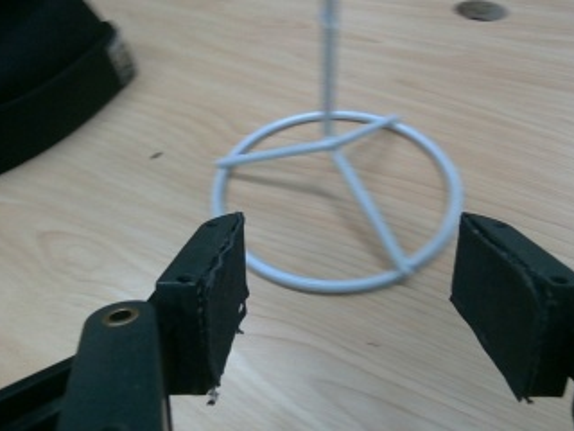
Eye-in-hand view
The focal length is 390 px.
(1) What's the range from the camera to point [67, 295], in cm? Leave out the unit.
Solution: 18.9
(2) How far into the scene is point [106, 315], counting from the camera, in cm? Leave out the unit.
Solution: 6.8
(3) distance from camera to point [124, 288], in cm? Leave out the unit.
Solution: 18.9
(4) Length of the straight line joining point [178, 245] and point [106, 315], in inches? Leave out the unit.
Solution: 5.4
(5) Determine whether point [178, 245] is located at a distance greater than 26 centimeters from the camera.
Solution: No.
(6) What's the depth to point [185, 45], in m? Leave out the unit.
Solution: 0.351
